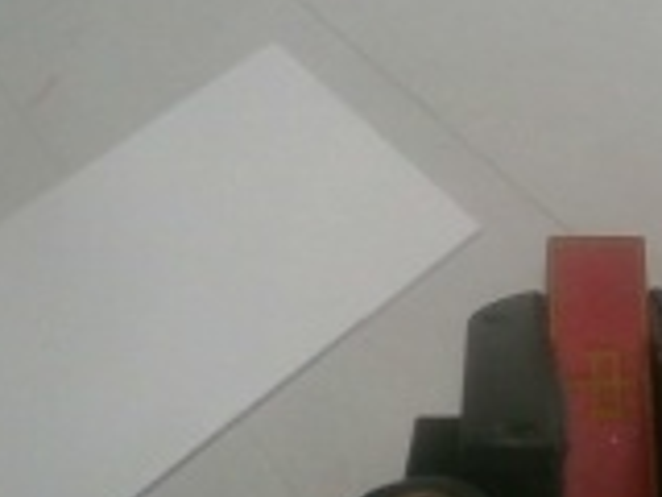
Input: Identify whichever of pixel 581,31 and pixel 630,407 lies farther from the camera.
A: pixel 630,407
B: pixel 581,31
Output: B
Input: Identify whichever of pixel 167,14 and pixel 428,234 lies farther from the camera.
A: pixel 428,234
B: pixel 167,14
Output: B
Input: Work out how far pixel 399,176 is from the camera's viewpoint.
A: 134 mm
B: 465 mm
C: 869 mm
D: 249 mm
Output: D
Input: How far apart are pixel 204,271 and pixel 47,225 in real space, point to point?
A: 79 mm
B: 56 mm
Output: B
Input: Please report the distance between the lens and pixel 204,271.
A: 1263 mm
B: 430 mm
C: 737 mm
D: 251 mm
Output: D
